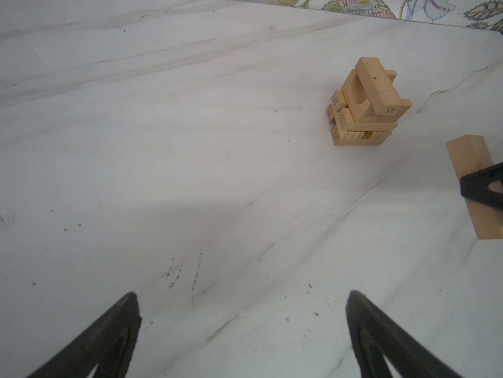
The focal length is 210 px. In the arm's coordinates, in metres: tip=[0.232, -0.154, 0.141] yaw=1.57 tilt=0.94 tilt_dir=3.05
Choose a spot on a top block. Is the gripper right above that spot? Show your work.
Top block: at (379, 86)
Where the gripper would land: (224, 302)
Gap right in the image ≈ 0.164 m
Gap up in the image ≈ 0.204 m
Image right, in the arm's axes = (cos(yaw), sin(yaw)) = (cos(1.57), sin(1.57)) = (0.001, 1.000)
Image up, in the arm's axes = (-sin(yaw), cos(yaw)) = (-1.000, 0.001)
Move = gap right × image right + gap up × image up = 0.164 × (0.001, 1.000) + 0.204 × (-1.000, 0.001) = (-0.204, 0.164) m
New position = tip + move = (0.232, -0.154) + (-0.204, 0.164) = (0.028, 0.010) m
Distance to move = √((-0.204)² + 0.164²) = 0.262 m
Lined up (within 0.02 m)? 0.262 ≥ 0.02, so no
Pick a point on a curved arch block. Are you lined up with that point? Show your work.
Curved arch block: at (352, 95)
Where the gripper would land: (224, 302)
Gap right in the image ≈ 0.157 m
Gap up in the image ≈ 0.225 m
Image right, in the arm's axes = (cos(yaw), sin(yaw)) = (cos(1.57), sin(1.57)) = (0.001, 1.000)
Image up, in the arm's axes = (-sin(yaw), cos(yaw)) = (-1.000, 0.001)
Move = gap right × image right + gap up × image up = 0.157 × (0.001, 1.000) + 0.225 × (-1.000, 0.001) = (-0.225, 0.157) m
New position = tip + move = (0.232, -0.154) + (-0.225, 0.157) = (0.007, 0.003) m
Distance to move = √((-0.225)² + 0.157²) = 0.274 m
Lined up (within 0.02 m)? 0.274 ≥ 0.02, so no
